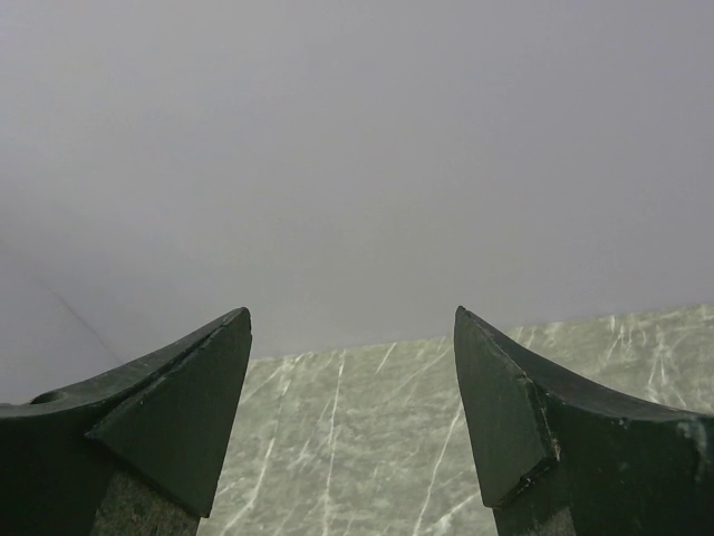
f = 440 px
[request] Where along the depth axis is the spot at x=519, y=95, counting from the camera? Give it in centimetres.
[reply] 44.9 centimetres
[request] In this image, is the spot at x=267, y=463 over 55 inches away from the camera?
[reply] nope
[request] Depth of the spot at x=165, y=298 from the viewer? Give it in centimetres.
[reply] 79.3 centimetres
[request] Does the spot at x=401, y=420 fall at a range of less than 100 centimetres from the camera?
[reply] yep
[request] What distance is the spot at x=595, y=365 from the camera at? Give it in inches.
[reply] 20.7 inches
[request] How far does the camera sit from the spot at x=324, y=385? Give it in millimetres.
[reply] 694 millimetres
